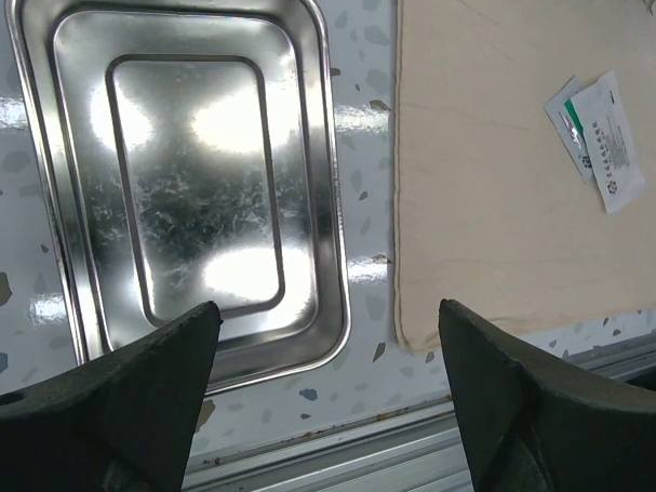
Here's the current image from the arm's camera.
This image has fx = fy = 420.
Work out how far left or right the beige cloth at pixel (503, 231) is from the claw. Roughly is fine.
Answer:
14 centimetres to the right
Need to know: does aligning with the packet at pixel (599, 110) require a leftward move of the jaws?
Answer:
no
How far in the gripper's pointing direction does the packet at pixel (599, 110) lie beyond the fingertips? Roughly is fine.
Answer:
27 centimetres
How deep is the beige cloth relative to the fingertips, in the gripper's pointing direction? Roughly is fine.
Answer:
17 centimetres
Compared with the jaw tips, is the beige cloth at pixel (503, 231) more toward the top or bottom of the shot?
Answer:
top
